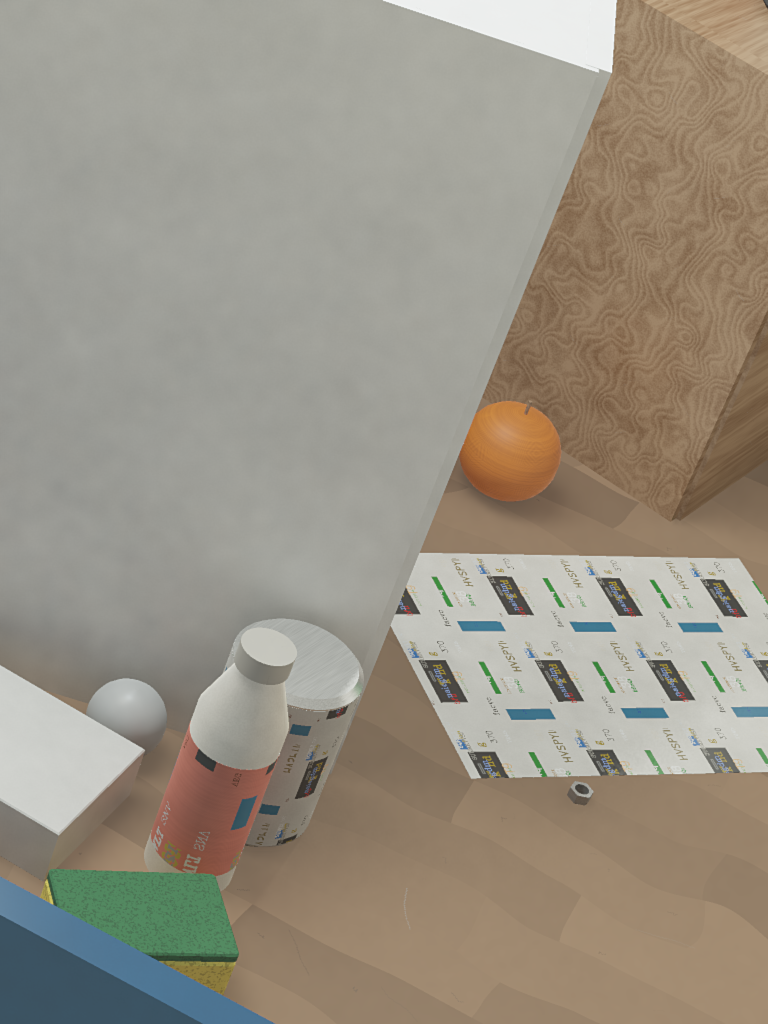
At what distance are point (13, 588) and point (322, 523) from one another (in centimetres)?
18.2

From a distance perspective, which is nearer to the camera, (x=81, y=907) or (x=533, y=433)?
(x=81, y=907)

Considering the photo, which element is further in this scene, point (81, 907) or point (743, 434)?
point (743, 434)

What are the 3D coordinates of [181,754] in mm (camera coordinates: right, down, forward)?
(-106, 128, 1535)

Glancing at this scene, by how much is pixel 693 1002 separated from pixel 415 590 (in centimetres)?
35.6

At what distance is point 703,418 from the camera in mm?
1970

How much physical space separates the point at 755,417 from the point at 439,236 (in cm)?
59.9

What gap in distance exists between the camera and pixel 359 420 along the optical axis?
1545 millimetres

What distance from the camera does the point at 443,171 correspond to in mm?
1459

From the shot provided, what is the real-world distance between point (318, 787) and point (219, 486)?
0.175m

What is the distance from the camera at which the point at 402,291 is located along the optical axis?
1499 millimetres

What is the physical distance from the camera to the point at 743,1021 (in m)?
1.623

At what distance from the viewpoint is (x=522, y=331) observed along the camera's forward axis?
6.658 feet

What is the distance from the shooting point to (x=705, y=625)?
192.4cm

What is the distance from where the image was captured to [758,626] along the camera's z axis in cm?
194.3

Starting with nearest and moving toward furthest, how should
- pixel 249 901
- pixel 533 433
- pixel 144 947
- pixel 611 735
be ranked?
pixel 144 947
pixel 249 901
pixel 611 735
pixel 533 433

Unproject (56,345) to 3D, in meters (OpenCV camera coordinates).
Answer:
(-0.172, -0.088, 1.536)
